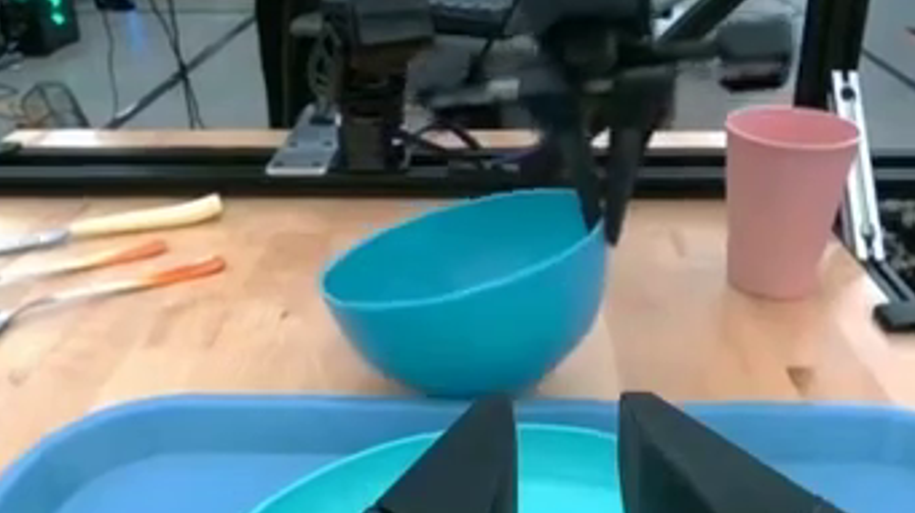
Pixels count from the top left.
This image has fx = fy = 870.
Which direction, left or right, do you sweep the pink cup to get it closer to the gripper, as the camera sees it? left
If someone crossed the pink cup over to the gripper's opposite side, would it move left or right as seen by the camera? left
